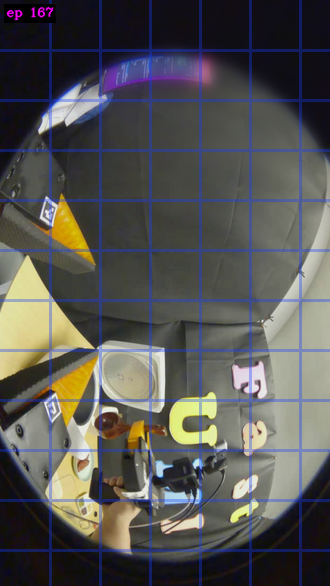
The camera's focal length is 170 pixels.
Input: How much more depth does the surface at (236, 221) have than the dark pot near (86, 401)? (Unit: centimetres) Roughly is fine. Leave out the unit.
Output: 20
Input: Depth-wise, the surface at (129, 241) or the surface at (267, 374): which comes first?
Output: surface at (129, 241)
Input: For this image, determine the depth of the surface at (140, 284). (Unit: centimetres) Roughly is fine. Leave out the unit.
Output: 94
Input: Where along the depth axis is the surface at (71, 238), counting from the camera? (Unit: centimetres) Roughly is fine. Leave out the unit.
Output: 10
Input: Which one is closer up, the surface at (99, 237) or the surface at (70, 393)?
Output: surface at (70, 393)
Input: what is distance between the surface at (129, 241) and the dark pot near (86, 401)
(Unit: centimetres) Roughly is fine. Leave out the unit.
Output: 70
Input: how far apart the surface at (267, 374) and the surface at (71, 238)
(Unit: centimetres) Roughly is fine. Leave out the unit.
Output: 151
